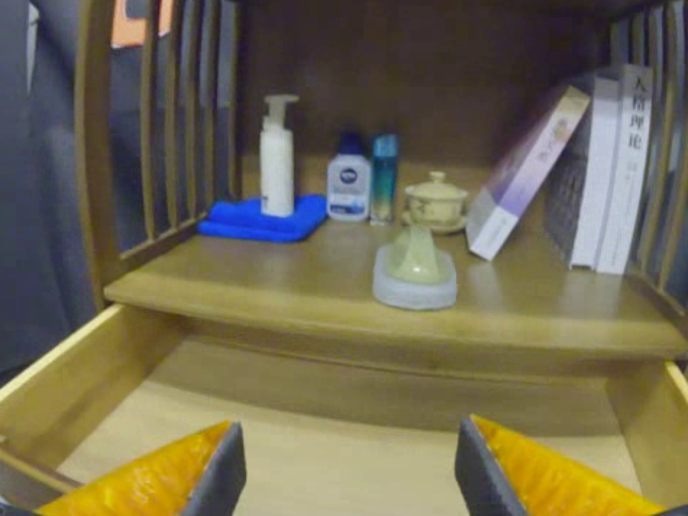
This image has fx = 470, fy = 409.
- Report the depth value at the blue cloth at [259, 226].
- 22.3 inches.
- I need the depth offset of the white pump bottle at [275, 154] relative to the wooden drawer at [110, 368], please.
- 8.4 inches.
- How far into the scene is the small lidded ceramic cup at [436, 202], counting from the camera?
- 22.9 inches.
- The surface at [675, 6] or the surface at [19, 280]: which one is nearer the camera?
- The surface at [675, 6].
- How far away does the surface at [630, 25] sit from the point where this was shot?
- 16.4 inches.
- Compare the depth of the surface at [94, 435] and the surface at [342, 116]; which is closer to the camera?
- The surface at [94, 435].
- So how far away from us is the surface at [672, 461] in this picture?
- 10.0 inches.
